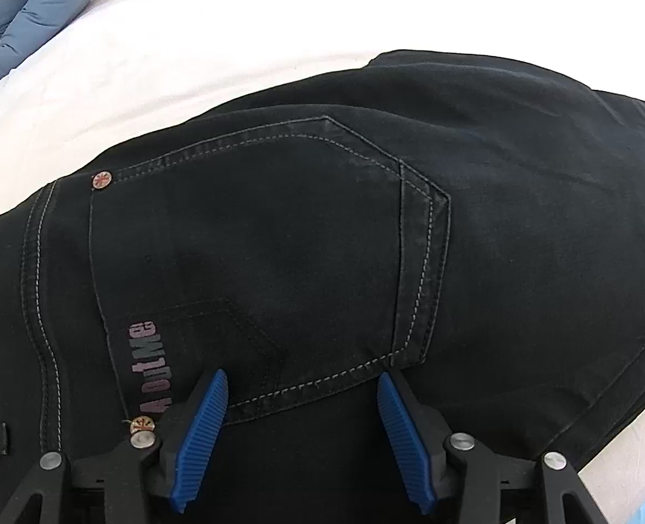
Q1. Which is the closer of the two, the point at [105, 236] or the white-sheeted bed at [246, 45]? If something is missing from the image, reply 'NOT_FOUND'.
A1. The point at [105, 236]

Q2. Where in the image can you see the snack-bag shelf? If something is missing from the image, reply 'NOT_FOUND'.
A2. NOT_FOUND

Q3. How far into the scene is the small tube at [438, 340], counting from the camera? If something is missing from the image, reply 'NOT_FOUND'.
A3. NOT_FOUND

